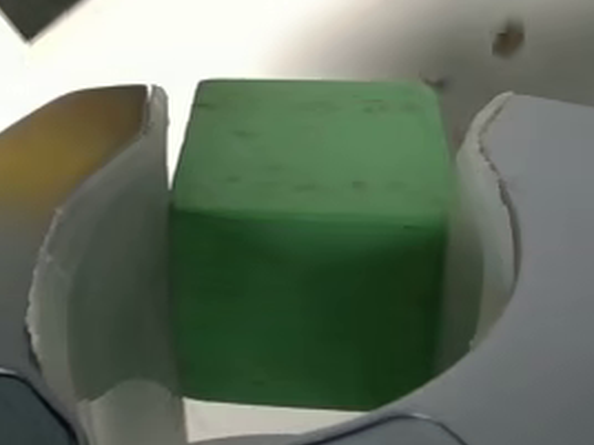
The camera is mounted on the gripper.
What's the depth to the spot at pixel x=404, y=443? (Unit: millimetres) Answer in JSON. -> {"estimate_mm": 63}
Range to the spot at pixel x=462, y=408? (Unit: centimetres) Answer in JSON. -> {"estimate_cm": 6.6}
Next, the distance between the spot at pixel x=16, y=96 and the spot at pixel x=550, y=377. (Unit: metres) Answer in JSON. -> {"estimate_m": 0.225}
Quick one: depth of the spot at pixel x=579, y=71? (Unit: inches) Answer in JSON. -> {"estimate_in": 9.9}
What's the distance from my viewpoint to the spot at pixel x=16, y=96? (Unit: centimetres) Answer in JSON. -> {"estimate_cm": 26.0}
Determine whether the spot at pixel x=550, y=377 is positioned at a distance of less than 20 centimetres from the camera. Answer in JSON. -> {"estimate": true}
